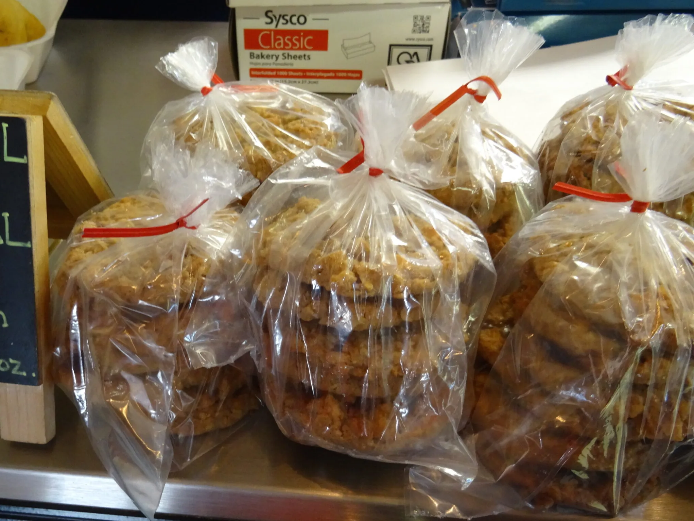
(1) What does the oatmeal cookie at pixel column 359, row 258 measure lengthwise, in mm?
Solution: 97 millimeters
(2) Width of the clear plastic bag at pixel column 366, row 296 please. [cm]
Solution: 14.1 centimeters
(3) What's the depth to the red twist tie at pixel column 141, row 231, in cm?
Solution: 44.3 centimeters
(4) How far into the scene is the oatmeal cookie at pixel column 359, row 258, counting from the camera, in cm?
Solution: 40.3 centimeters
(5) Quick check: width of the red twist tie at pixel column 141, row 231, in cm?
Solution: 0.4 centimeters
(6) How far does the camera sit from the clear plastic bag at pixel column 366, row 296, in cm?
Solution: 39.4 centimeters
